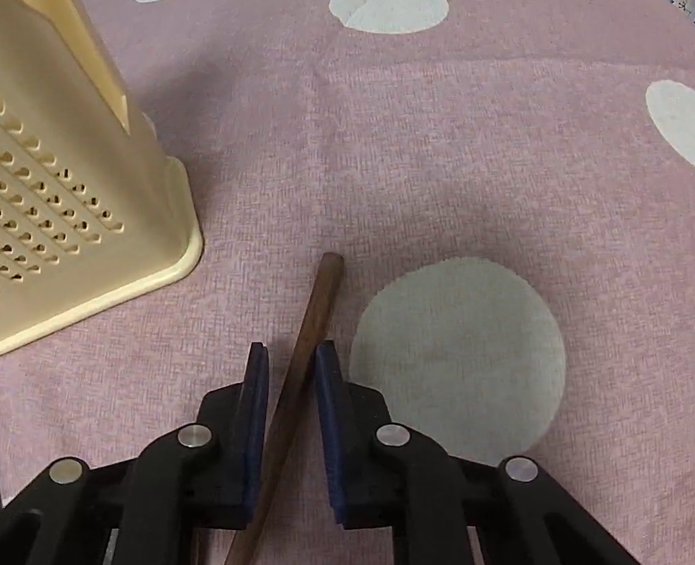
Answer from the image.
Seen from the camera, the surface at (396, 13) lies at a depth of 20.2cm.
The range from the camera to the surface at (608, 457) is 10.9cm.
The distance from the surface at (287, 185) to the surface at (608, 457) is 15.3cm.
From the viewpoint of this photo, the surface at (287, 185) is 16.0cm away.
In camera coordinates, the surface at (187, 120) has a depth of 18.2cm.
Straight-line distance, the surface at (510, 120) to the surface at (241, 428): 15.8cm.
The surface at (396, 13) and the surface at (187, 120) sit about 13.1cm from each other.
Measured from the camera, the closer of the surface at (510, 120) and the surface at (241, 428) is the surface at (241, 428).
